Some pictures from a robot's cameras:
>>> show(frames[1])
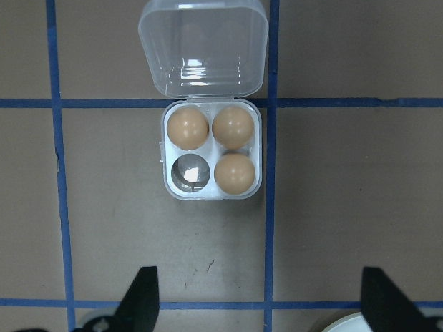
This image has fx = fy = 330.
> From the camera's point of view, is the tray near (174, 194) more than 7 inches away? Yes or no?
Yes.
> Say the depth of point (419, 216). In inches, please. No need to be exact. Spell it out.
Fifteen inches.
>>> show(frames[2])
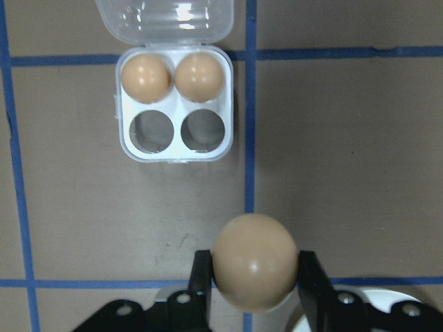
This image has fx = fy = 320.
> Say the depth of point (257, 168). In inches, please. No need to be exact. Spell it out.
Thirteen inches.
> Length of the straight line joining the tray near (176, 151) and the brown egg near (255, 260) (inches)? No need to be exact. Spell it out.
Seven inches.
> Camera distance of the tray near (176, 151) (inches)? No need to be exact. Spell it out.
Twelve inches.
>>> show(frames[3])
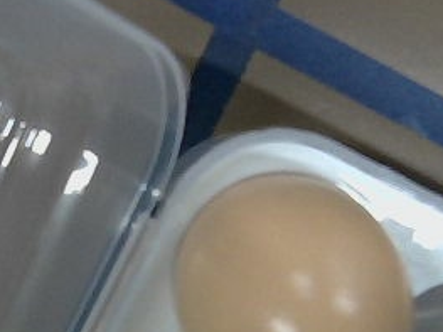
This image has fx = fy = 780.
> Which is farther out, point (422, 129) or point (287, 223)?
Point (422, 129).
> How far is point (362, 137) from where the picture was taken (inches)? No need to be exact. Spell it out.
Seven inches.
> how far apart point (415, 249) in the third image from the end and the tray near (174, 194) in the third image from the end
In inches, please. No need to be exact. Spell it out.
Twelve inches.
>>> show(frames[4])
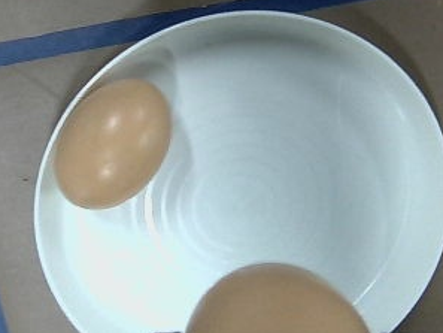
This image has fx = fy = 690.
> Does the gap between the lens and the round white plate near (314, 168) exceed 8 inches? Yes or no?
Yes.
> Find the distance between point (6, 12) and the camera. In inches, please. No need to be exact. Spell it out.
Ten inches.
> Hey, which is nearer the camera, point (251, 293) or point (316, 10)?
Point (251, 293).
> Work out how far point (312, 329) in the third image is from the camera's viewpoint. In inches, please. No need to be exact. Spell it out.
Five inches.
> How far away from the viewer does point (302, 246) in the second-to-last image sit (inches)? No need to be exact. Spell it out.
Five inches.
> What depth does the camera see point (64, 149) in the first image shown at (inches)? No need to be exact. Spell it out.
Fifteen inches.
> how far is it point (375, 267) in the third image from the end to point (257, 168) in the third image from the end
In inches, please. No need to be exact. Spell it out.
Seven inches.
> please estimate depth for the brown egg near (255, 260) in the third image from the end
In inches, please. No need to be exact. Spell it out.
Five inches.
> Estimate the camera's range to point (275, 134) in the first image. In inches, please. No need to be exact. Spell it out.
Fifteen inches.
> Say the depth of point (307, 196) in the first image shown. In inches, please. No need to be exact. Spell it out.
Fifteen inches.
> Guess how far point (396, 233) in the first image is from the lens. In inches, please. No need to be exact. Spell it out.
Fifteen inches.
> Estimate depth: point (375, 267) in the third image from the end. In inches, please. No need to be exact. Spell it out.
Fourteen inches.
